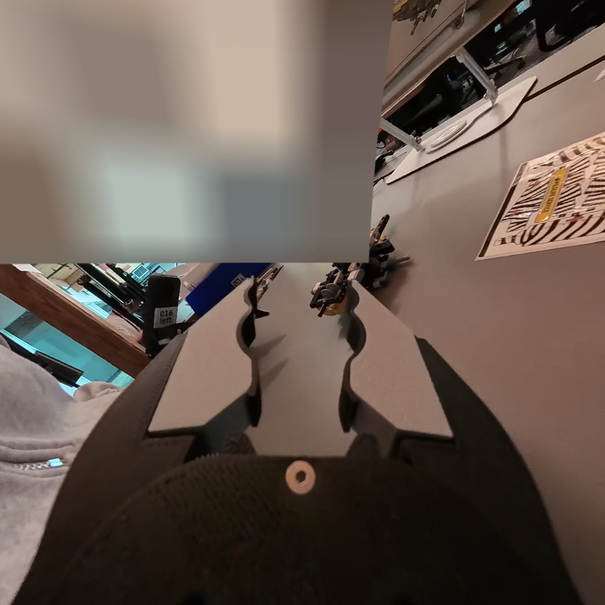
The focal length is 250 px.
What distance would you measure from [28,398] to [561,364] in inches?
16.08

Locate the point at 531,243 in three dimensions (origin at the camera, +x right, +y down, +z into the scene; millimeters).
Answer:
(166, -43, 184)

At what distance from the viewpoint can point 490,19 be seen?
0.300 m

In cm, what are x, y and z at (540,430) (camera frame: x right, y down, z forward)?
(10.3, 5.6, 11.0)

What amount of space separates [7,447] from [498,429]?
322 millimetres

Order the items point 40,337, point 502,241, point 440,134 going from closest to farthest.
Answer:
1. point 502,241
2. point 440,134
3. point 40,337

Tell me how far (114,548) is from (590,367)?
0.176 metres

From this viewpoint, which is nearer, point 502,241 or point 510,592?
point 510,592

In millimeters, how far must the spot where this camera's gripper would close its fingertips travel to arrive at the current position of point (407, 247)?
197

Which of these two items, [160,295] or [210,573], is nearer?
[210,573]

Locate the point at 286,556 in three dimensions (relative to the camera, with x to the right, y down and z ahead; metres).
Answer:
(-0.002, 0.041, 0.041)

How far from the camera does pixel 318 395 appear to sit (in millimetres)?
220

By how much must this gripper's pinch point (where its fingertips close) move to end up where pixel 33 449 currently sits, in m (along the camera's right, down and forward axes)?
(-0.225, 0.138, 0.060)

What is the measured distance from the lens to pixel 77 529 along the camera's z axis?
0.151 ft

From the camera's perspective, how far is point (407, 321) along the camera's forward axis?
212 millimetres

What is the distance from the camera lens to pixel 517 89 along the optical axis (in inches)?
16.25

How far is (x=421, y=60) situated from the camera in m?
0.348

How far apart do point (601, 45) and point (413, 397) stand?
1.885 ft

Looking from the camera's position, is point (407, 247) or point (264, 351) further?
point (264, 351)

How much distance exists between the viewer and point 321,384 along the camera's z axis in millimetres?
228

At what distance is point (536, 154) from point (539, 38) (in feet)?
7.395

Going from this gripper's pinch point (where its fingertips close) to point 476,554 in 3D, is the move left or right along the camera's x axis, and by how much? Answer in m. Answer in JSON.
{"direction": "right", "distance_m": 0.028}

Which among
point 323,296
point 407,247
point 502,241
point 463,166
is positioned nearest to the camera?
point 502,241

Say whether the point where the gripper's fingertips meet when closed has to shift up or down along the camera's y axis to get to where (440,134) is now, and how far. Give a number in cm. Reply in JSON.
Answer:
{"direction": "up", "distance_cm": 31.4}

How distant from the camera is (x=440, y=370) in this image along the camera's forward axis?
3.07 inches

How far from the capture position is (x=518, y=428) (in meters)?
0.116

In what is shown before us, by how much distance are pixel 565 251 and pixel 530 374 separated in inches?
3.69
